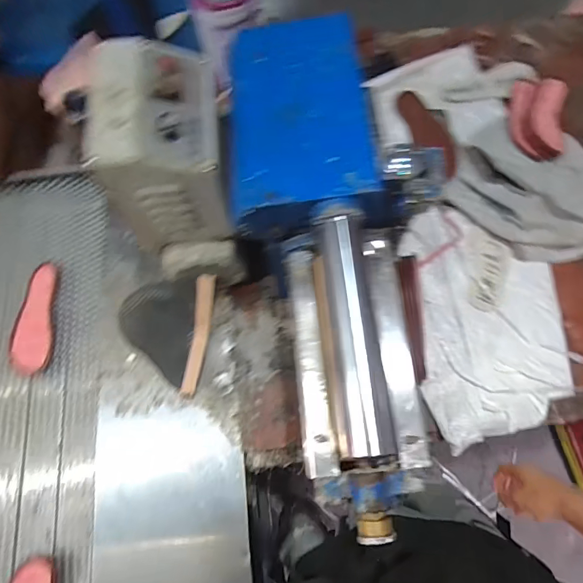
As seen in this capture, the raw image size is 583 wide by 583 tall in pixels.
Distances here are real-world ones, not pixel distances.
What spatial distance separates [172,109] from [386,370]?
403 mm

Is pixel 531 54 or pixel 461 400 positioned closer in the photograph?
pixel 461 400

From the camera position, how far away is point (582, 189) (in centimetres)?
83.6

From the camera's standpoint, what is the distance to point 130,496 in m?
0.688

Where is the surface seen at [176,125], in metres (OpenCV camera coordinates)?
(-0.137, -0.197, 0.490)

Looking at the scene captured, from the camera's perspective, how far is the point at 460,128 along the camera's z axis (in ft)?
2.941

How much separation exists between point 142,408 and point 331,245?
0.480 metres

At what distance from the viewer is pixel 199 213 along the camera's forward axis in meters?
0.583

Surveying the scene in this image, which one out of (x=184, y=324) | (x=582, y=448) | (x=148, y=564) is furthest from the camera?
(x=582, y=448)

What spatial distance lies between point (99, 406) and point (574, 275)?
0.899 meters

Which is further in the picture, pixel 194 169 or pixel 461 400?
pixel 461 400

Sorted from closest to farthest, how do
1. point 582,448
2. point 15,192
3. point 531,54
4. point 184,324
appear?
point 184,324 < point 15,192 < point 531,54 < point 582,448

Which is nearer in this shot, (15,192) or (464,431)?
(464,431)

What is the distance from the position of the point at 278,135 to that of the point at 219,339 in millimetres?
406

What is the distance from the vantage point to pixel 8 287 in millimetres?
855

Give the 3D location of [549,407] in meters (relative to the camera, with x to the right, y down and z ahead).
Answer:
(0.436, 0.196, 0.696)

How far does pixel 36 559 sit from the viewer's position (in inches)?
26.82

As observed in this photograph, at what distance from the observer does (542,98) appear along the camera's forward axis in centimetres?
88.9

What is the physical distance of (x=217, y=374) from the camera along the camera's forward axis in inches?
29.22

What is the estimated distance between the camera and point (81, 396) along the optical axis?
77.5cm

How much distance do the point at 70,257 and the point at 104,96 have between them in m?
0.486

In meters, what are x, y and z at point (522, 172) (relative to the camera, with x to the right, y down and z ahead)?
(0.480, -0.247, 0.854)

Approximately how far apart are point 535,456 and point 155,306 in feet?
4.461
